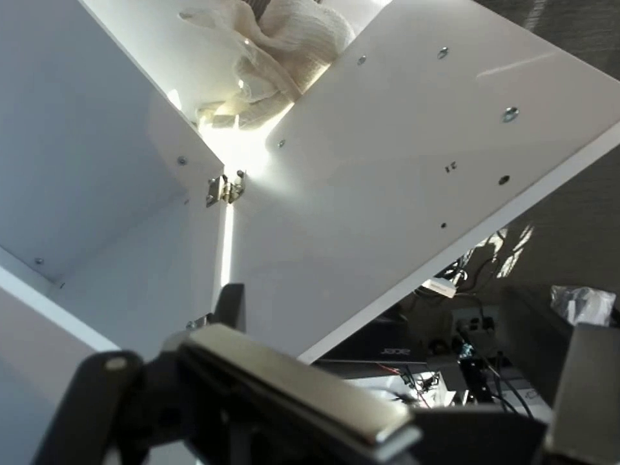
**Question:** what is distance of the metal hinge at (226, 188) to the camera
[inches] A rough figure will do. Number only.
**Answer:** 18

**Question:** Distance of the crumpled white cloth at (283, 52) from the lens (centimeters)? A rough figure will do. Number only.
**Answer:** 45

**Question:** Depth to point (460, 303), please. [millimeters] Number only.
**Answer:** 1820

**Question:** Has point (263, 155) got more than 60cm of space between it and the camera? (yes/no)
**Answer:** no

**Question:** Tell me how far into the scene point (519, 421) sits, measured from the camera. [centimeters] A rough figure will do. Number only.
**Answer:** 9

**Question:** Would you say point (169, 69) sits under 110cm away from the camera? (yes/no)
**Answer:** yes

